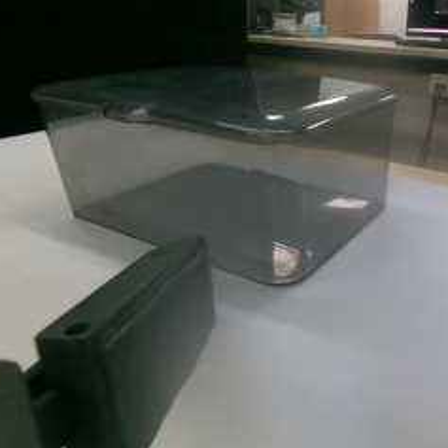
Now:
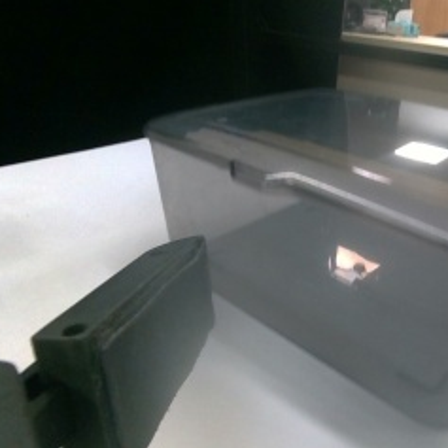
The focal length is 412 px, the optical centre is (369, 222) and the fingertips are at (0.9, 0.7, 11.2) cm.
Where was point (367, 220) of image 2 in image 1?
[207, 133]
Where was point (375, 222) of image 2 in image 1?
[207, 135]
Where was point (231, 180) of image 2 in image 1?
[108, 122]
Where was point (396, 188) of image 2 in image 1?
[234, 109]
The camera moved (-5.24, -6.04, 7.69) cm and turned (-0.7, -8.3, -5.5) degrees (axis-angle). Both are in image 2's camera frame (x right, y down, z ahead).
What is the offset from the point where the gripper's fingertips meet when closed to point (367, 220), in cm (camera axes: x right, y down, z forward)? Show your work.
Same point in image 1: (207, 133)
Lens distortion: small
With the camera's turn undone = (207, 133) rotated by (0.7, 8.3, 5.5) degrees = (281, 120)
Shift in y = 120 - 220 = -100 px
Pixels from centre = 120 - 222 = -102 px
Depth = (focal length · move down - pixels from centre · move ahead) / shift = (412 · (-6.04) - (-102) · 7.69) / (-100) = (-2488.48 - (-784.38)) / (-100) = -1704.1 / (-100) = 17.0 cm
Right of the camera = (x - centre x) · depth / focal length = (367 - 369) · 17.0 / 412 = -0.1 cm
Down from the camera = (y - centre y) · depth / focal length = (220 - 222) · 17.0 / 412 = -0.1 cm
From the fingertips = (right, down, depth) - fingertips = (-0.1, -0.1, 17.0) - (0.9, 0.7, 11.2) = (-1.0, -0.8, 5.8) cm
If I closed now, would that point be between the fingertips? no
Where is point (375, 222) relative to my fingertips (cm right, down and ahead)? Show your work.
Same point in image 1: (207, 135)
Lens distortion: small
With the camera's turn undone = (207, 135) rotated by (0.7, 8.3, 5.5) degrees = (281, 122)
Shift in y = 122 - 222 = -100 px
Pixels from centre = 122 - 222 = -100 px
Depth = (focal length · move down - pixels from centre · move ahead) / shift = (412 · (-6.04) - (-100) · 7.69) / (-100) = (-2488.48 - (-769)) / (-100) = -1719.48 / (-100) = 17.2 cm
Right of the camera = (x - centre x) · depth / focal length = (375 - 369) · 17.2 / 412 = 0.3 cm
Down from the camera = (y - centre y) · depth / focal length = (222 - 222) · 17.2 / 412 = 0.0 cm
From the fingertips = (right, down, depth) - fingertips = (0.3, 0.0, 17.2) - (0.9, 0.7, 11.2) = (-0.6, -0.7, 6.0) cm
If I closed now, would that point be between the fingertips? no
